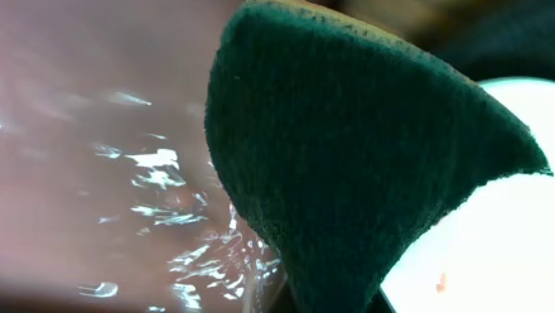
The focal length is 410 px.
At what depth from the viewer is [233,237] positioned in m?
0.234

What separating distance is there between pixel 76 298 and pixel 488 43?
0.264 meters

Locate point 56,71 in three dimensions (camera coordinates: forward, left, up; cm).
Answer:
(21.3, 10.7, 4.2)

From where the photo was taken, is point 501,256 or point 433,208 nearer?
point 433,208

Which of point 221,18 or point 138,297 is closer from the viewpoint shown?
point 221,18

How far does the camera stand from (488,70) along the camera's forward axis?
0.686ft

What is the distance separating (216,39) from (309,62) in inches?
5.91

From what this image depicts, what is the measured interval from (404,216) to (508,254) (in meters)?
0.206

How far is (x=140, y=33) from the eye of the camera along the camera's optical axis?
20.9 centimetres

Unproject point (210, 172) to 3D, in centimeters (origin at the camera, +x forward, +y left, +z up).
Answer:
(22.5, 3.5, -0.8)

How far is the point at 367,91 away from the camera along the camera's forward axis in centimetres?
6.8

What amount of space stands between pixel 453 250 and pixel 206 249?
143mm

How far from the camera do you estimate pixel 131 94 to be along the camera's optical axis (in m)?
0.216

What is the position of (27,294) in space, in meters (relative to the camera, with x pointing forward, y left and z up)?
(0.241, 0.134, -0.075)

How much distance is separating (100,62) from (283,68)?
0.170m

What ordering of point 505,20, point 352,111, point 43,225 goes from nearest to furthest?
point 352,111 → point 505,20 → point 43,225

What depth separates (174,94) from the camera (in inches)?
8.48

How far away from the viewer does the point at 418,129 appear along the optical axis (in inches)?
2.69

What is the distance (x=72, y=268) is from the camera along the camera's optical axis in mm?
238

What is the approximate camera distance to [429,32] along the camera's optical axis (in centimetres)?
20.9

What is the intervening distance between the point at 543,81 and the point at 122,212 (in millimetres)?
233

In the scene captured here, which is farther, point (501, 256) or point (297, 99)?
point (501, 256)

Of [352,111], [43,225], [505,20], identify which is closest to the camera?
[352,111]
